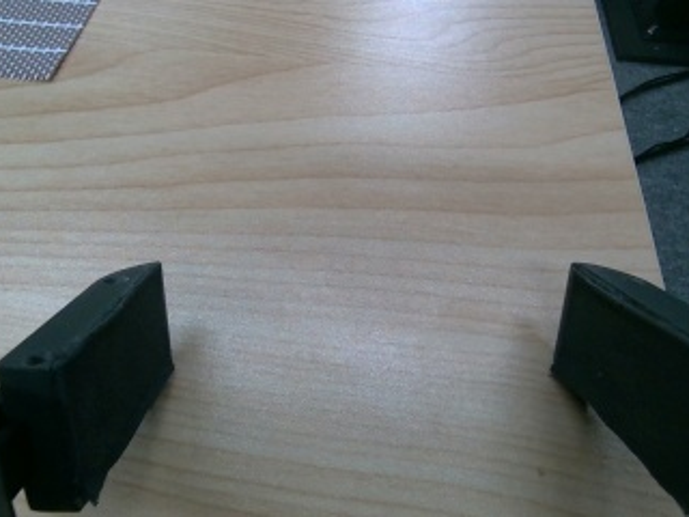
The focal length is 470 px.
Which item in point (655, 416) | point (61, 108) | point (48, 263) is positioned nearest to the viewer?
point (655, 416)

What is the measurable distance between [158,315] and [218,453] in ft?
0.104

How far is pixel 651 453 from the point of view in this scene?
0.070 m

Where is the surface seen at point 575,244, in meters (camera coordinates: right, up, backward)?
(0.058, 0.003, -0.119)

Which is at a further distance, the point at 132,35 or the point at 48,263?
the point at 132,35

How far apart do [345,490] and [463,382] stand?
1.31 inches

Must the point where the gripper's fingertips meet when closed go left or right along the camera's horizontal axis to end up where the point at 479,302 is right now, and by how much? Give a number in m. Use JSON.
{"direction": "right", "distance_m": 0.027}

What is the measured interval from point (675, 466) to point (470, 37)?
13.5 cm

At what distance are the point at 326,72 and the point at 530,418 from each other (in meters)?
0.111

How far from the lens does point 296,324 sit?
0.106 m

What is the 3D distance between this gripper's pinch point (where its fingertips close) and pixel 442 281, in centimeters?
1.9

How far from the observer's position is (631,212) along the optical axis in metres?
0.124

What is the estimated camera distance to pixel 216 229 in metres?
0.117

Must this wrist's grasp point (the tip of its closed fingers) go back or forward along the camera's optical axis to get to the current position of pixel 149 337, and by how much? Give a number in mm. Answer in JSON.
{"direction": "back", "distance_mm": 33}

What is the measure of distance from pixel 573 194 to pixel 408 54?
2.64 inches

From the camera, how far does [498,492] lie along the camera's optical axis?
3.62 inches

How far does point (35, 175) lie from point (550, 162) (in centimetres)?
14.1

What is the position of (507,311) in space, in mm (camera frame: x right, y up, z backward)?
(37, -12, -110)

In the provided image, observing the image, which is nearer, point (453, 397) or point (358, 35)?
point (453, 397)

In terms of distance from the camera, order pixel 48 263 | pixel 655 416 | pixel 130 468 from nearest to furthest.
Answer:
pixel 655 416 → pixel 130 468 → pixel 48 263

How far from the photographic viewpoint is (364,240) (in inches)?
4.61

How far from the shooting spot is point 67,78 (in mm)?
140

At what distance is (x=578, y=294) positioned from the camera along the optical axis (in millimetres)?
83

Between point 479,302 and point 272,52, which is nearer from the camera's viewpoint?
point 479,302

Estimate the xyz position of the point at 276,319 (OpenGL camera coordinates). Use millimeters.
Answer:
(-16, -14, -107)

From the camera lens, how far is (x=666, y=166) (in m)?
0.975

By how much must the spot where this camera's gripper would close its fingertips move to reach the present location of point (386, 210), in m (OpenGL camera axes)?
(0.007, 0.019, -0.009)
